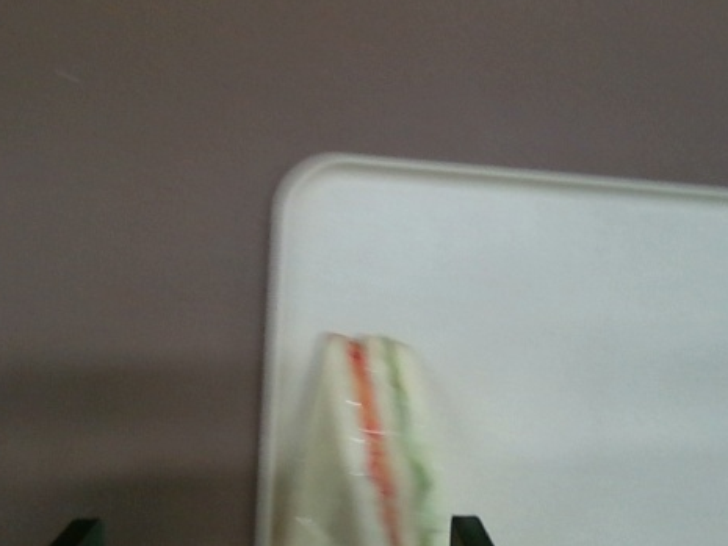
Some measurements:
Of the tray @ (x=608, y=371) and the spot at pixel (x=69, y=537), is the latter farther from the camera? Reply YES or NO.
NO
Of the spot at pixel (x=706, y=418) and the sandwich @ (x=368, y=510), is the latter farther from the camera? Reply YES or NO.
NO
depth from camera for the spot at pixel (x=263, y=321)
333 millimetres
